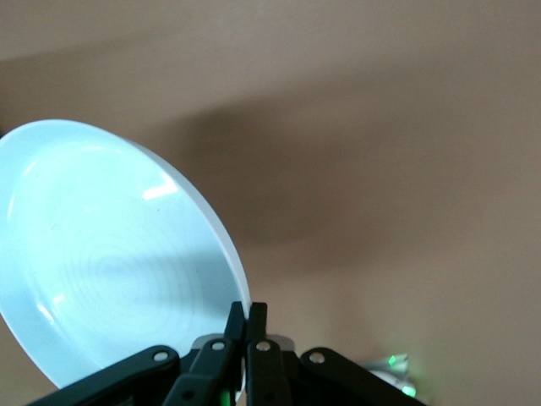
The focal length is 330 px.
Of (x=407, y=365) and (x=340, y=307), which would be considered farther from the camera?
(x=407, y=365)

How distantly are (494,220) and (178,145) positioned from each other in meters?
0.44

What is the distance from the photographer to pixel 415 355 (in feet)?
1.87

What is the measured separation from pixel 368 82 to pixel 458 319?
1.360ft

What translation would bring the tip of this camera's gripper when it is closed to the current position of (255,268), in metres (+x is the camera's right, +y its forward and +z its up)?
(-0.015, 0.327, -0.037)

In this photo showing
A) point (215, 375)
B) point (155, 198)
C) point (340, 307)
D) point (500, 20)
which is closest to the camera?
point (215, 375)

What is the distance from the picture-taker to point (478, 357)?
0.57m

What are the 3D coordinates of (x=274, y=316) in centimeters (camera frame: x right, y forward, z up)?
(0.3, 53.2, -18.3)

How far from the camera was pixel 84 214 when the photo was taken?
0.18 meters

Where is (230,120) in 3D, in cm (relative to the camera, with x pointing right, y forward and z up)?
(-5.1, 39.7, 10.2)

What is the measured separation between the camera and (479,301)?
51.7 centimetres

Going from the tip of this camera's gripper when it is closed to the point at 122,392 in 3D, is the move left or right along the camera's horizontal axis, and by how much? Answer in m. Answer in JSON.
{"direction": "left", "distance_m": 0.033}

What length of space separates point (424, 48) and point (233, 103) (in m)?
0.22

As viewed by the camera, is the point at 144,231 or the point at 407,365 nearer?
the point at 144,231

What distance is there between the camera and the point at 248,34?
0.36m

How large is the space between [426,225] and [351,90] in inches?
8.60

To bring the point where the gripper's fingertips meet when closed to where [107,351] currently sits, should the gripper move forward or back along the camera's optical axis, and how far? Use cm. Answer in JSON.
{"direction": "forward", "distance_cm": 4.3}

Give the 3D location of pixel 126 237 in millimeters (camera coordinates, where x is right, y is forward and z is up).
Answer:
(-81, 180, -18)

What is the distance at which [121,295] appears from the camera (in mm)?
195

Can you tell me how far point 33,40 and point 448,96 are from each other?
477 millimetres

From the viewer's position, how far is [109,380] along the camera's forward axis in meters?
0.10

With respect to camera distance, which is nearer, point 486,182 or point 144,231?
point 144,231

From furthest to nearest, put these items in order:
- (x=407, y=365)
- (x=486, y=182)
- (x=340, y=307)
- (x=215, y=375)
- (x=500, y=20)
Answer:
(x=407, y=365) → (x=340, y=307) → (x=486, y=182) → (x=500, y=20) → (x=215, y=375)

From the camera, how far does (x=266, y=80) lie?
37.7 centimetres

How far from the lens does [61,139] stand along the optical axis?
0.525 feet

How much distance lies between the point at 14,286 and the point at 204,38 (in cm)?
29.5

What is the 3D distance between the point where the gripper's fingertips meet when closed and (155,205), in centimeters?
7.7
